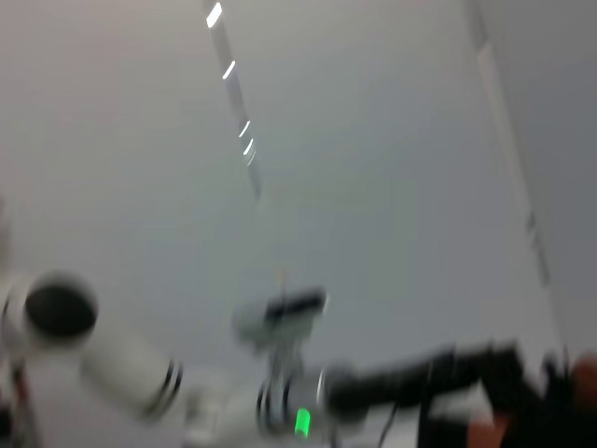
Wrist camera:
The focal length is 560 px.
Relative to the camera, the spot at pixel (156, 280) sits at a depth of 83.2 cm.
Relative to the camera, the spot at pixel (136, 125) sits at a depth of 82.6 cm.
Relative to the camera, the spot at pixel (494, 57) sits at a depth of 91.9 cm.
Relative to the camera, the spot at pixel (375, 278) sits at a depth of 87.4 cm.
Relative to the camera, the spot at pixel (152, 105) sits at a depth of 82.9 cm.
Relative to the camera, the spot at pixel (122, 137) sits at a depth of 82.4 cm.
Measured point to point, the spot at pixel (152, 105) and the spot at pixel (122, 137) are 6.3 cm apart.
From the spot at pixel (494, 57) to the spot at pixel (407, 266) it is 36.8 cm.
